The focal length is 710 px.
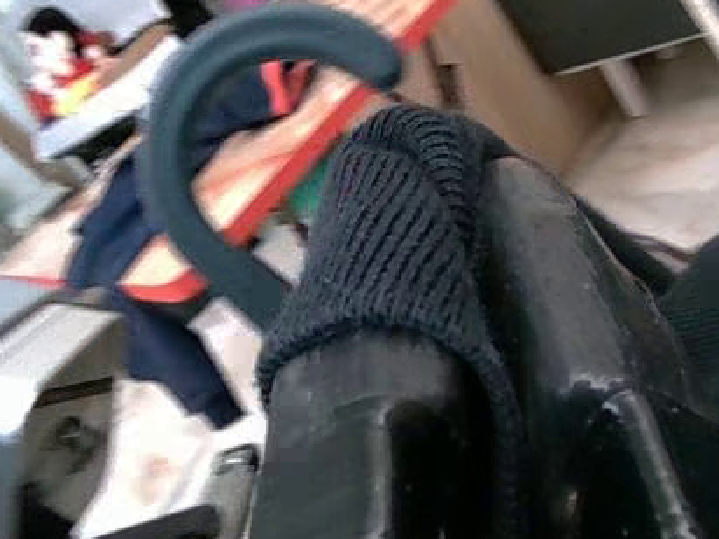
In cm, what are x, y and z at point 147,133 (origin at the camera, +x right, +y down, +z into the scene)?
(-3.0, -1.9, 10.1)

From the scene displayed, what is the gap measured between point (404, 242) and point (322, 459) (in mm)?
20

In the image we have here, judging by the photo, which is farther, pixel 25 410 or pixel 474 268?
pixel 25 410

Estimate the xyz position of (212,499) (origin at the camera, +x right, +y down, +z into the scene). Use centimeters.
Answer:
(-3.6, 5.6, 18.2)

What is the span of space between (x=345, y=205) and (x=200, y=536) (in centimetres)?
11.4

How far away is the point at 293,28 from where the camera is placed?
0.301ft

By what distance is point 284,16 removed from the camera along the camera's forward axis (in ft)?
0.301

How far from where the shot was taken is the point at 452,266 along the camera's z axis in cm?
6.3

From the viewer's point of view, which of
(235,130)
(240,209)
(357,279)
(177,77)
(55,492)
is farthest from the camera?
(235,130)

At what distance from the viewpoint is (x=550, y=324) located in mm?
60

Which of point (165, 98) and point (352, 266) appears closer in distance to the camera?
point (352, 266)

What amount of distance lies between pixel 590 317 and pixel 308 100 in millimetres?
636

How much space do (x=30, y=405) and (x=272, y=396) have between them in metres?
0.069

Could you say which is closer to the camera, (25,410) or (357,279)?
(357,279)

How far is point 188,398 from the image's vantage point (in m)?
0.759

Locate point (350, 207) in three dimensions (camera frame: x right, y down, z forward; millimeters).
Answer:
(-1, -6, 69)

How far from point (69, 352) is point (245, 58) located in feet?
0.205

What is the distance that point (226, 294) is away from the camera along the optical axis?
110 mm

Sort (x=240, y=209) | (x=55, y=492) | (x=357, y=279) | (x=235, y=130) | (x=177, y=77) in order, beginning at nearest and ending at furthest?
(x=357, y=279), (x=177, y=77), (x=55, y=492), (x=240, y=209), (x=235, y=130)

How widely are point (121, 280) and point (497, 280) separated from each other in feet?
2.200

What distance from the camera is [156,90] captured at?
0.098 metres

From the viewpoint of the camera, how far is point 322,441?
0.202 ft

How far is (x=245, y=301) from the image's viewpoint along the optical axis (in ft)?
0.359
